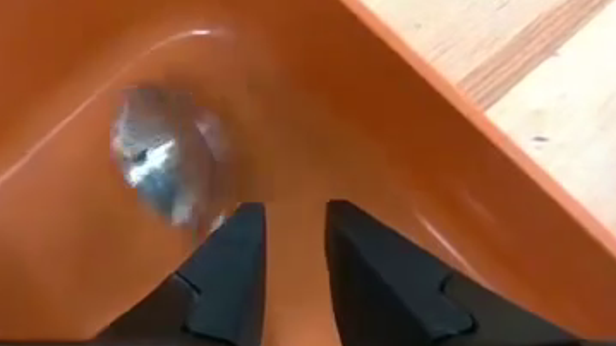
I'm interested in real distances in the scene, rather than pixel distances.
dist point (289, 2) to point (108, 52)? 0.054 m
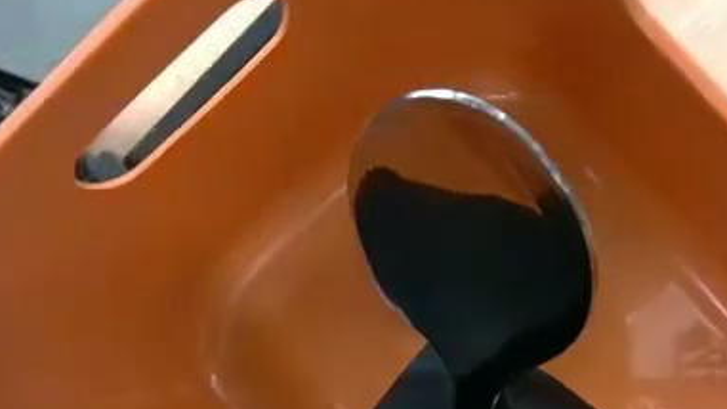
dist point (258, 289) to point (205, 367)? 0.023 m
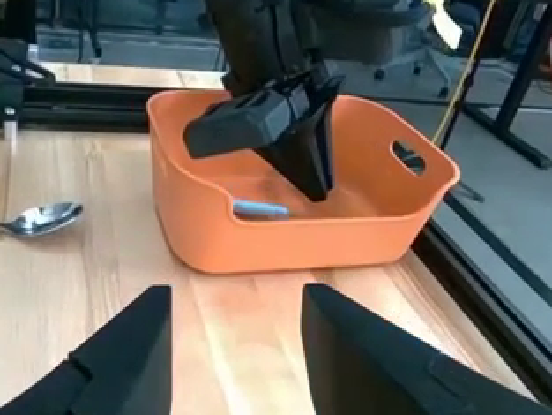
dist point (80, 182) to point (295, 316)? 0.206 m
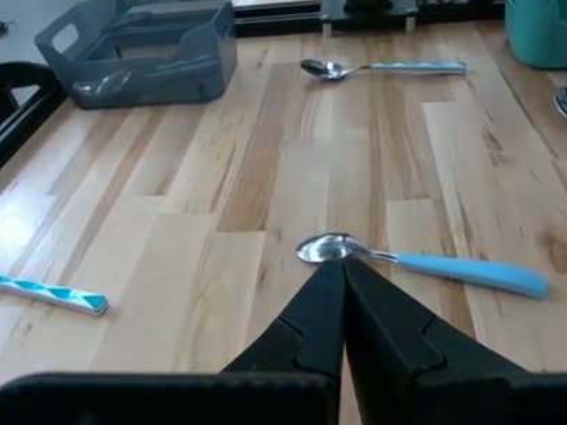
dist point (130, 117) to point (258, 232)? 0.247 m
